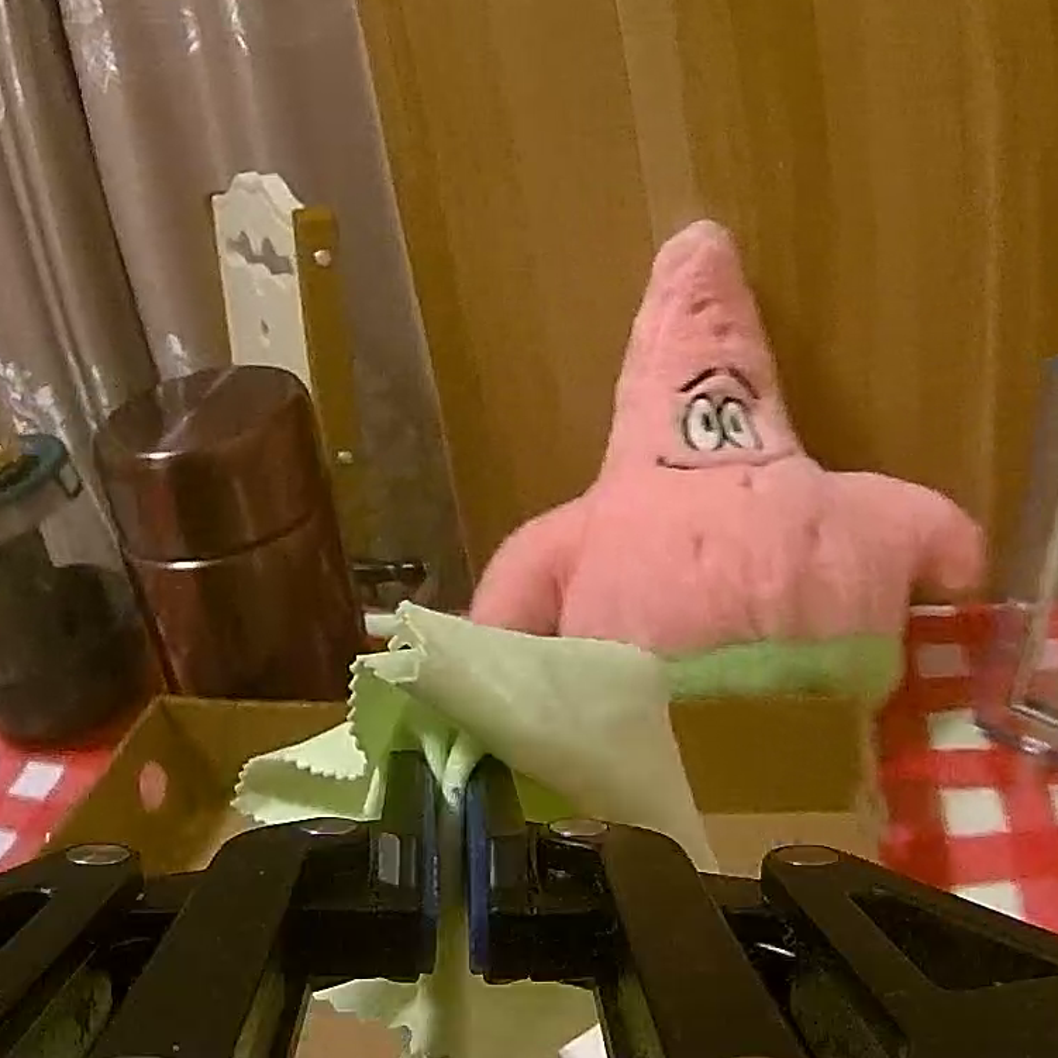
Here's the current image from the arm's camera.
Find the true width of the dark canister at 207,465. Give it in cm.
About 10.2 centimeters.
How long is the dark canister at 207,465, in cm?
Somewhere around 16.4 centimeters.
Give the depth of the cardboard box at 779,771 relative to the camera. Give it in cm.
About 42.1 centimeters from the camera.
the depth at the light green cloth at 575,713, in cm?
Approximately 14.6 centimeters.
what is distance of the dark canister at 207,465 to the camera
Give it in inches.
17.9 inches.
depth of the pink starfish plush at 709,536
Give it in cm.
Around 41.3 centimeters.
